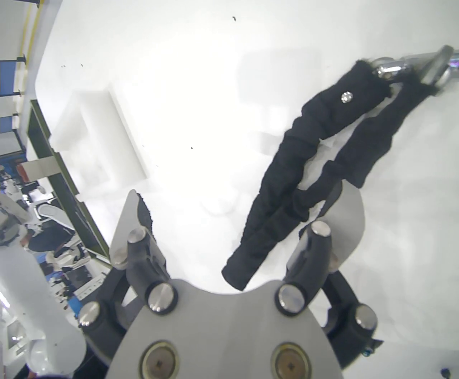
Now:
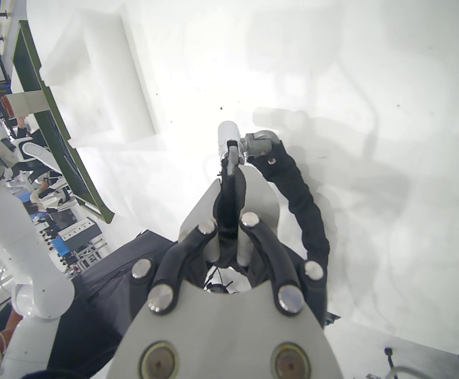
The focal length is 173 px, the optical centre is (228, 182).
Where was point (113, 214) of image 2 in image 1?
hidden
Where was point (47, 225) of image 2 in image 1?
[63, 285]
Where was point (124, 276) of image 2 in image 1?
hidden
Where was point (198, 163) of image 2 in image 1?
[183, 197]
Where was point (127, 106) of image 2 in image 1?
[119, 158]
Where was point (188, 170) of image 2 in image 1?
[177, 205]
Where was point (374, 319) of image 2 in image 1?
[384, 329]
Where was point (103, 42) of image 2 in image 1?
[96, 113]
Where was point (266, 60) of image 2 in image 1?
[214, 106]
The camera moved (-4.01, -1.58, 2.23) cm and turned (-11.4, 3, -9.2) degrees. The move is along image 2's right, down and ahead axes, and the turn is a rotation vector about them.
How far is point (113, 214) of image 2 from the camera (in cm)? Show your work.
In image 1: hidden, so can't triangulate
Depth by eye ~ 71.7 cm
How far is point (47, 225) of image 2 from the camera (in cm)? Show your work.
In image 1: (63, 285)
Lens distortion: too large to triangulate
Depth by eye ~ 394.5 cm
